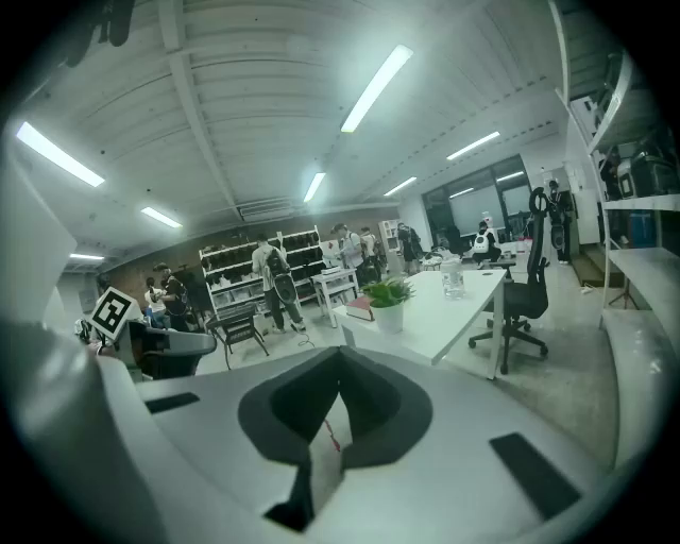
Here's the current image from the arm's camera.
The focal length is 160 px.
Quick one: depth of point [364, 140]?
I'd say 7.6 feet.
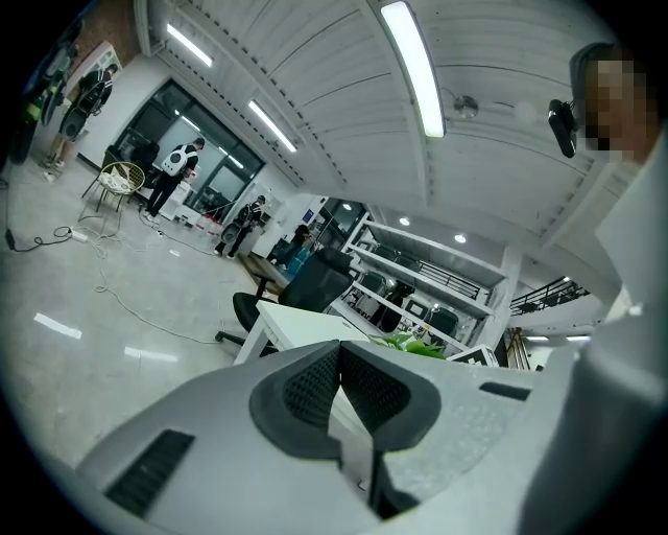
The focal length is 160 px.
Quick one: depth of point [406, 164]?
I'd say 6.5 feet.
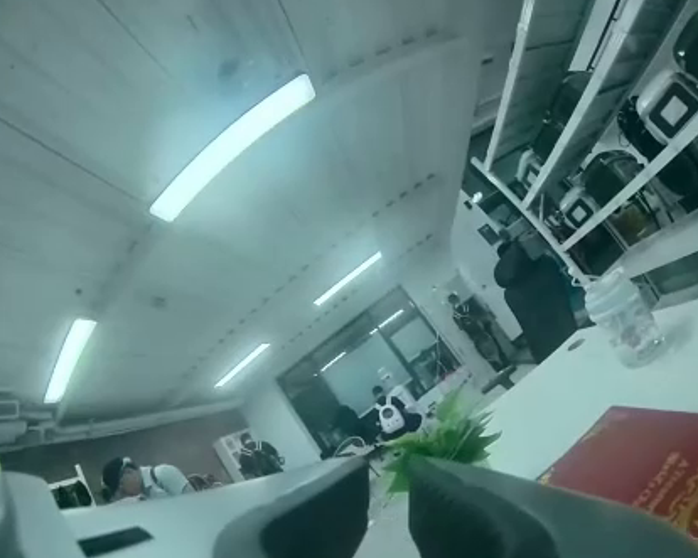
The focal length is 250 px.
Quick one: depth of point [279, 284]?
I'd say 11.2 feet.
